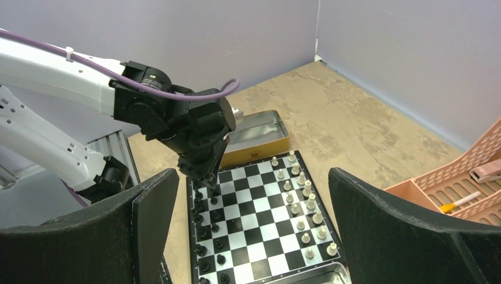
**Question:** Which way is the board at 263,248 from the fingertips, left or right, and how far, in cm?
**Answer:** Right: 1.8 cm

**Question:** Is the target, the black pawn at 221,260, left or right of where the fingers are?
**Answer:** Left

**Question:** Give the depth of the black pawn at 221,260 relative to the camera. Measure in cm.
**Answer:** 46.9 cm

**Question:** Going 9.3 cm along the direction the fingers point: short of the board at 263,248 still?
**Answer:** No

